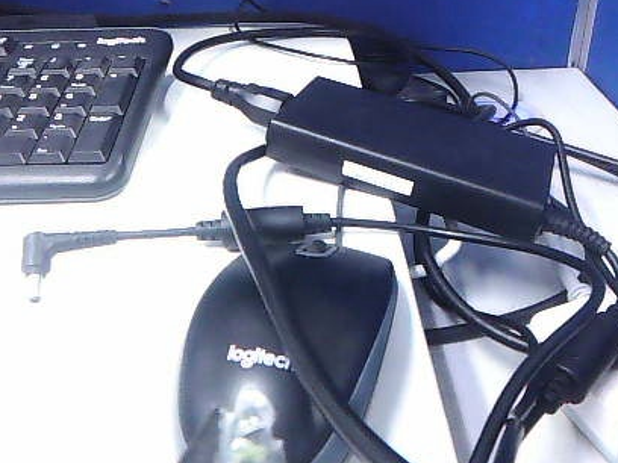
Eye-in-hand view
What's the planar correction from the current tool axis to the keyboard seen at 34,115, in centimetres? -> 13.0 centimetres to the left / 8.8 centimetres down.
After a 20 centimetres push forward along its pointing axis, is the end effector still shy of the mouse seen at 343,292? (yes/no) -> No.
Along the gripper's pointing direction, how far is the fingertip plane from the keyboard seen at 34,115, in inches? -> About 9.6 inches.
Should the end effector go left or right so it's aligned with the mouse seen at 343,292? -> Right.
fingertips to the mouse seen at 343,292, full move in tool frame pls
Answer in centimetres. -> 2.1 centimetres to the right / 7.0 centimetres down / 9.9 centimetres forward.
